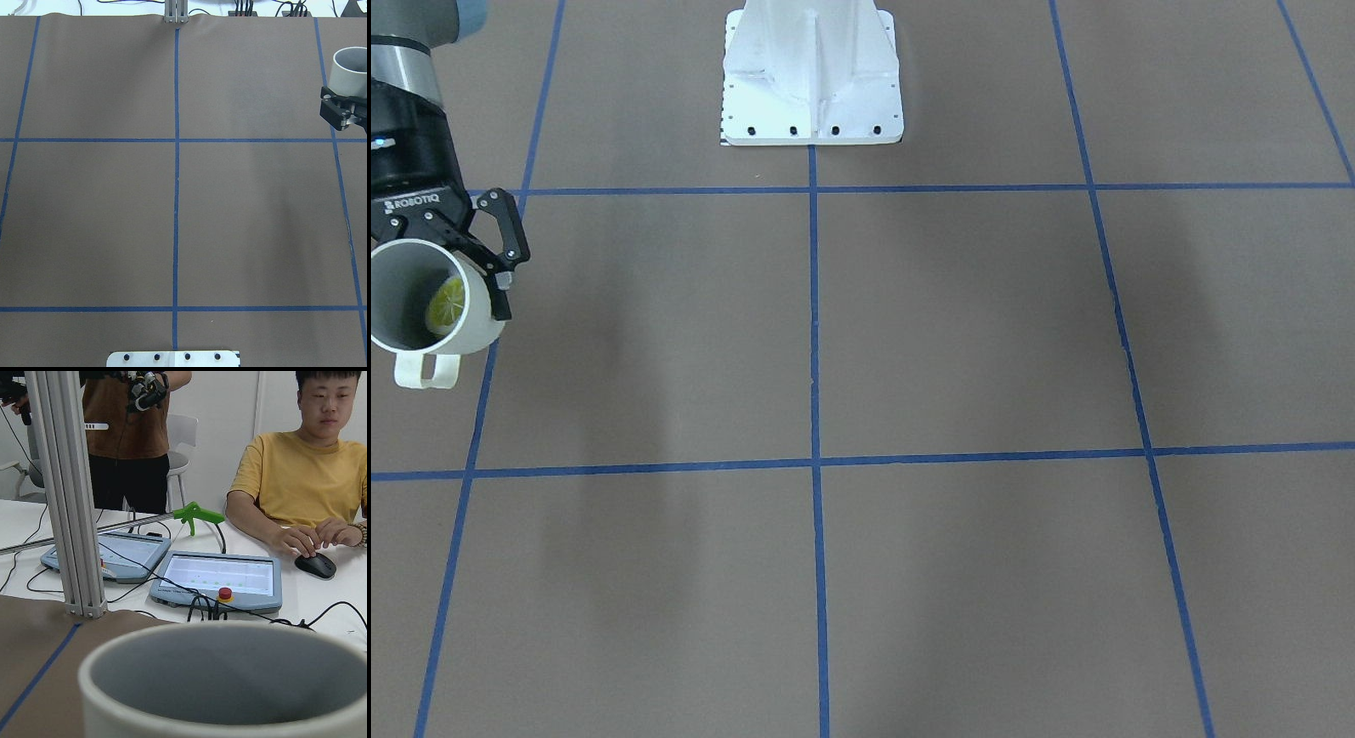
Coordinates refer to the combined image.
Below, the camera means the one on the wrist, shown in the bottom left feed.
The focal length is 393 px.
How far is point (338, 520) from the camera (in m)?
1.05
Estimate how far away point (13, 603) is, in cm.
72.2
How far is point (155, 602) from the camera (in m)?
0.90
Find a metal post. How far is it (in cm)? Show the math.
Pixel: (74, 499)
Opposite edges: (47, 496), (92, 490)
Size in pixels = √((92 - 47)² + (496 - 490)²) = 45 px
Actual size ≈ 6.7 cm
Distance = focal length · actual size / size in pixels = 393 · 6.7 / 45 = 58.5 cm
